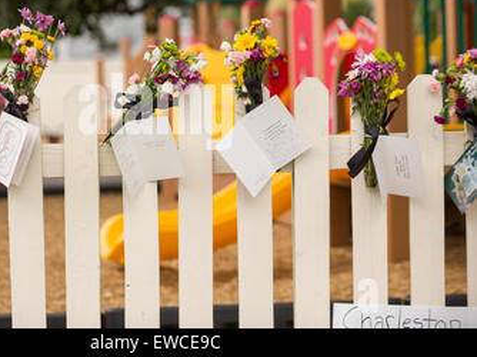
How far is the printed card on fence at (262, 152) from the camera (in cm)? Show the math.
Opposite edges: (231, 169), (294, 118)
Physical span ≈ 25.0 cm
Apparent span = √((294 - 231)² + (169 - 118)²) = 81 px
Focal length ≈ 1470 px
Depth = focal length × physical span / apparent span = 1470 × 25.0 / 81 = 453.7 cm
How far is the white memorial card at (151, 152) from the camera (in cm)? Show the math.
Opposite edges: (135, 120), (156, 181)
Physical span ≈ 19.5 cm
Apparent span = √((156 - 135)² + (181 - 120)²) = 65 px
Depth = focal length × physical span / apparent span = 1470 × 19.5 / 65 = 441.0 cm
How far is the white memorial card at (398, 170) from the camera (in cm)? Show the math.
Opposite edges: (398, 135), (398, 196)
Physical span ≈ 19.2 cm
Apparent span = 196 - 135 = 61 px
Depth = focal length × physical span / apparent span = 1470 × 19.2 / 61 = 462.7 cm
